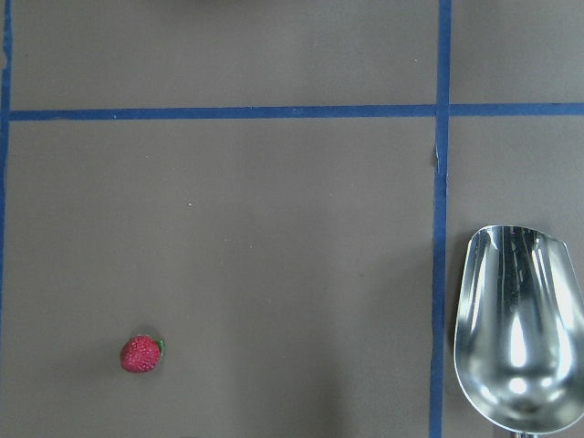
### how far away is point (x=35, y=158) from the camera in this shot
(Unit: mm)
393 millimetres.

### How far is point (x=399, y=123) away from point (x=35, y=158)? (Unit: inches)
13.1 inches.

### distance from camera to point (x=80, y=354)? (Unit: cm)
38.4 centimetres.

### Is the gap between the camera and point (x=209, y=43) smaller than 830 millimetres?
Yes.

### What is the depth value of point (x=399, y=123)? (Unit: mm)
351 millimetres.

